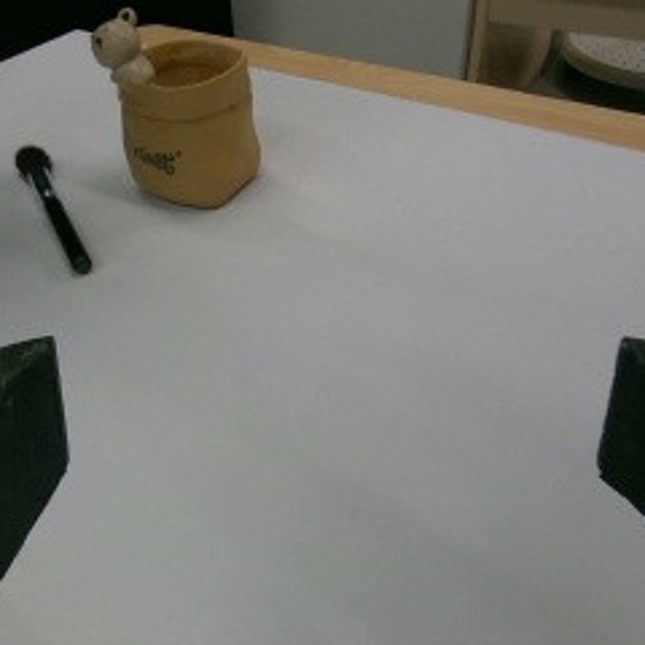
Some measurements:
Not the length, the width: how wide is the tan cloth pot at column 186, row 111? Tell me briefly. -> Somewhere near 7.4cm.
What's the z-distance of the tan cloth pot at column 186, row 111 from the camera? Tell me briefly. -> Its depth is about 31.4cm.
